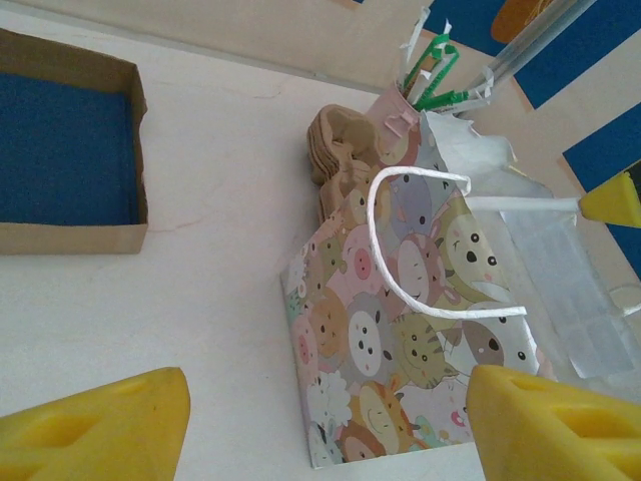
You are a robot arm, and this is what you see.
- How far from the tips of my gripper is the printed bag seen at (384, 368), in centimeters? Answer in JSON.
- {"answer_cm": 21.2}
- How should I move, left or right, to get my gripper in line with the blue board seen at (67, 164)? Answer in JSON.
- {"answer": "left"}
